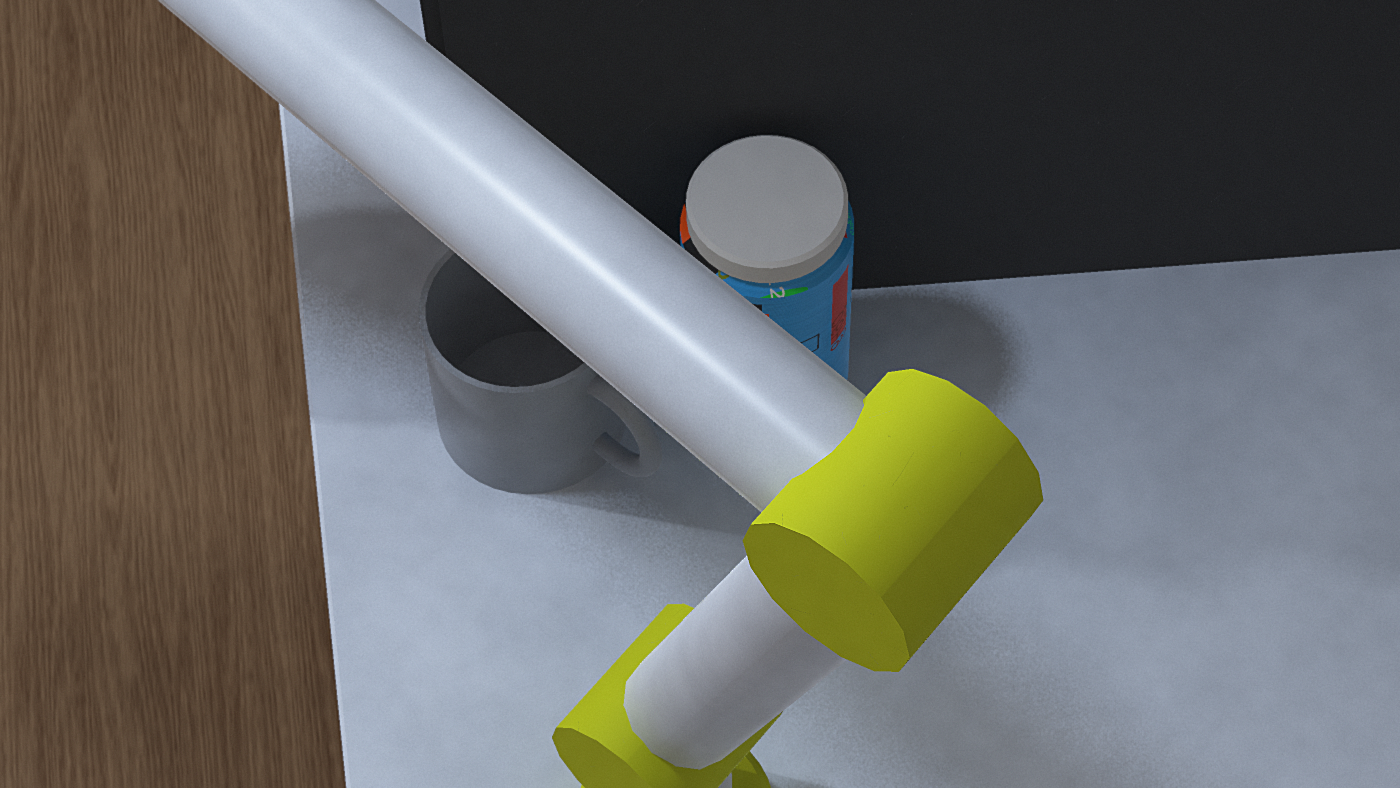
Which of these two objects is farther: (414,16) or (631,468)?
(414,16)

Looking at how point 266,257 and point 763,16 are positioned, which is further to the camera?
point 266,257

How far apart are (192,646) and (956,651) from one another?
0.969m

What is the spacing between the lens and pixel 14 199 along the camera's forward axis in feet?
7.770

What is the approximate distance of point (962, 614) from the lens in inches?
52.28

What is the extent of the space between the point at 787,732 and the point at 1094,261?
275 millimetres

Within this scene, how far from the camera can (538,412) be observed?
130.4 cm

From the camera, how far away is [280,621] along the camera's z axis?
217.2 cm

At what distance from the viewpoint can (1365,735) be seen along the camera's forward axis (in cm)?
129.4

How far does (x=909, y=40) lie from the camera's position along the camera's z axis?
4.132 feet

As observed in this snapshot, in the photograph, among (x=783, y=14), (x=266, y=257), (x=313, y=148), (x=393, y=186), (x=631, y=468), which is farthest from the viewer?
(x=266, y=257)

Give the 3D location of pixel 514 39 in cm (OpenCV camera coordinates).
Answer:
(-7.5, -14.4, 123.9)

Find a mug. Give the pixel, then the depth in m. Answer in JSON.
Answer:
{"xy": [525, 420], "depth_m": 1.309}

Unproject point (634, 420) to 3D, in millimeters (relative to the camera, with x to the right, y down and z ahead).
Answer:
(-28, 11, 1299)

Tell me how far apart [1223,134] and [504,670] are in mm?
391

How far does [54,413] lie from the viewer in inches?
89.22

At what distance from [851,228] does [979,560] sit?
0.405 metres

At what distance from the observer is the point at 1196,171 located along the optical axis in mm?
1356
